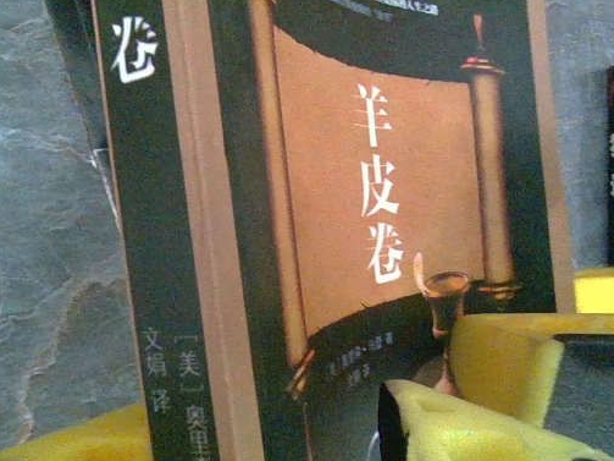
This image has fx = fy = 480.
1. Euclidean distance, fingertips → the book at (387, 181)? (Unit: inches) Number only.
2.4
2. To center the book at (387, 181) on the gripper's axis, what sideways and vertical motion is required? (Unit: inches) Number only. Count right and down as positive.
[0.9, -1.2]
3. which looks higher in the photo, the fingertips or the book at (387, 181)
the book at (387, 181)
